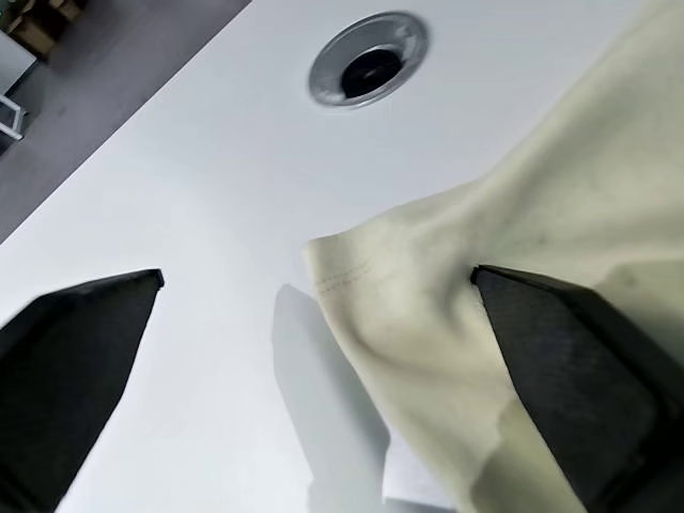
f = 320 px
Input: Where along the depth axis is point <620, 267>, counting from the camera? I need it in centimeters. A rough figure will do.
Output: 9
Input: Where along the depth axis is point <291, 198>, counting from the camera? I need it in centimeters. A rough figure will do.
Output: 16
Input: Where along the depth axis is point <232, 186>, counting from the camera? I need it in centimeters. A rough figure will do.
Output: 19
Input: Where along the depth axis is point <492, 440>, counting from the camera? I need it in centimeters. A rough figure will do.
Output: 8
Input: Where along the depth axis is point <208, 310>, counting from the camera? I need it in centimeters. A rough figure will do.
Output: 16
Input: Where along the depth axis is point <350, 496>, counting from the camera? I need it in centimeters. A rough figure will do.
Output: 9
